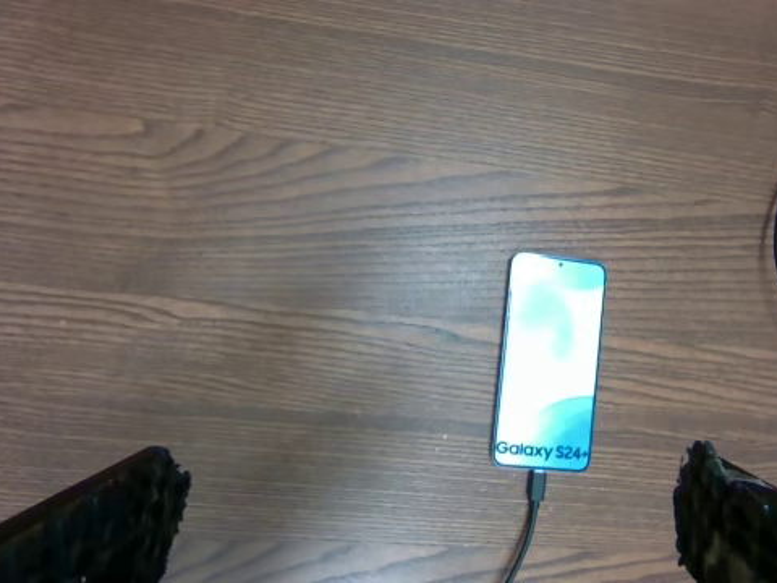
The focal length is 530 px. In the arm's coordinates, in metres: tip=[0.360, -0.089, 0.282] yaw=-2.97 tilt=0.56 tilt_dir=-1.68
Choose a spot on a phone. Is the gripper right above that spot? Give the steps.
Phone: pixel (556, 284)
Going straight down, the gripper lands at: (366, 371)
Offset right in the image: about 0.141 m
Offset up in the image: about 0.066 m
Image right, in the arm's axes = (cos(yaw), sin(yaw)) = (cos(-2.97), sin(-2.97)) = (-0.985, -0.171)
Image up, in the arm's axes = (-sin(yaw), cos(yaw)) = (0.171, -0.985)
Move = offset right * image right + offset up * image up = 0.141 * (-0.985, -0.171) + 0.066 * (0.171, -0.985) = (-0.128, -0.089) m
Goal = tip + move = (0.360, -0.089) + (-0.128, -0.089) = (0.232, -0.178) m
Distance to move = sqrt((-0.128)^2 + (-0.089)^2) = 0.156 m
Lined up (within 0.02 m)? 0.156 >= 0.02, so no
